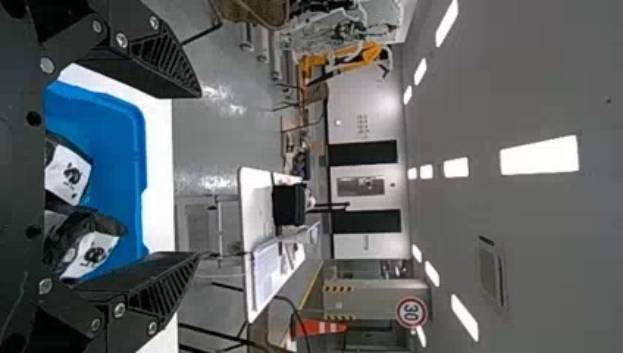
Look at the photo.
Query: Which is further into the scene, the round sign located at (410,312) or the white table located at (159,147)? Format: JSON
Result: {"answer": "round sign"}
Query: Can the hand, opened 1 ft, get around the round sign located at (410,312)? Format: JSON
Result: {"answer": false}
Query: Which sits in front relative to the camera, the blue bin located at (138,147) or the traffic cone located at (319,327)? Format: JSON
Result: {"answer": "blue bin"}
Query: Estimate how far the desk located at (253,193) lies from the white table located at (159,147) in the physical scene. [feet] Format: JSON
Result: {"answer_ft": 2.4}
